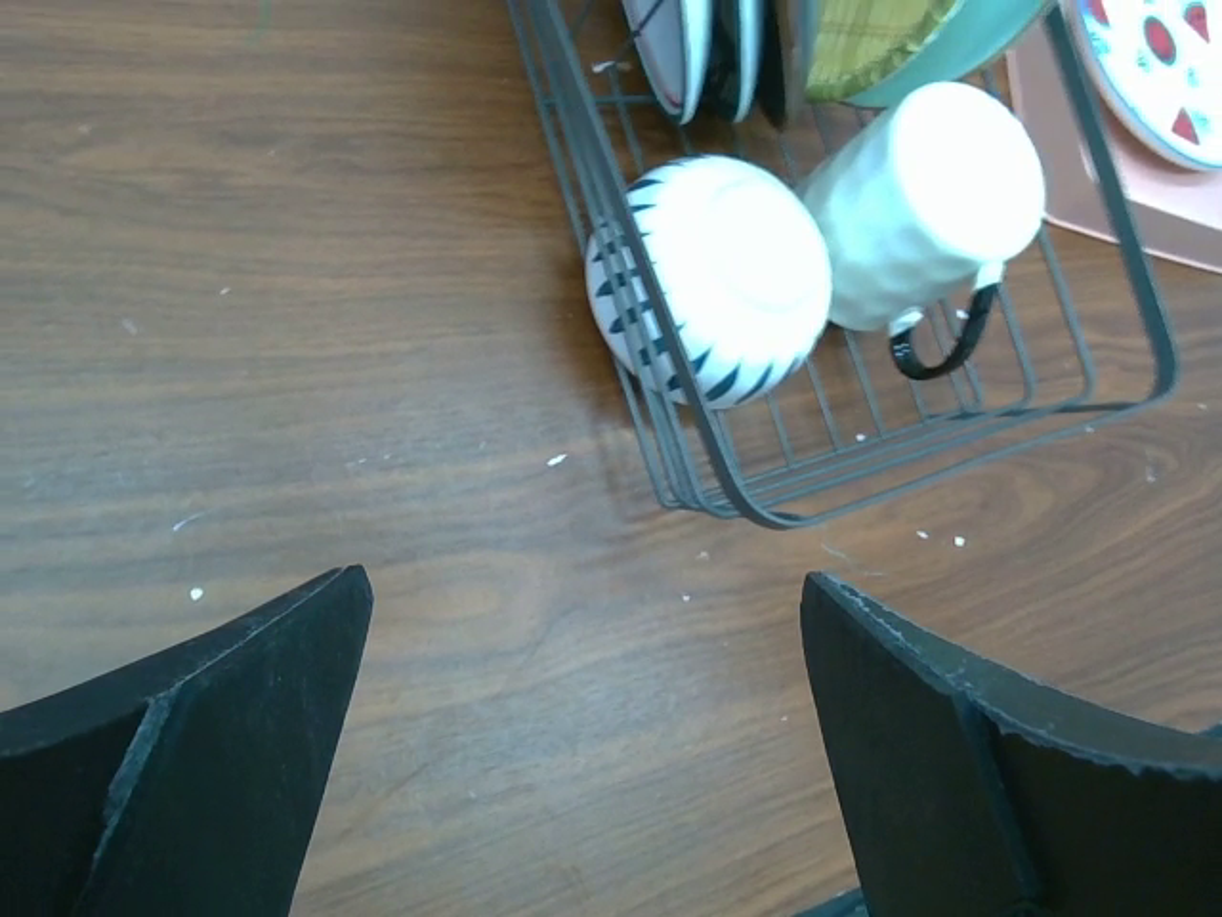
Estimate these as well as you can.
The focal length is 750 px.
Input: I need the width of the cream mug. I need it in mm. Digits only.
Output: 88
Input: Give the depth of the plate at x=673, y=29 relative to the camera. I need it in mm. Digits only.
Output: 293
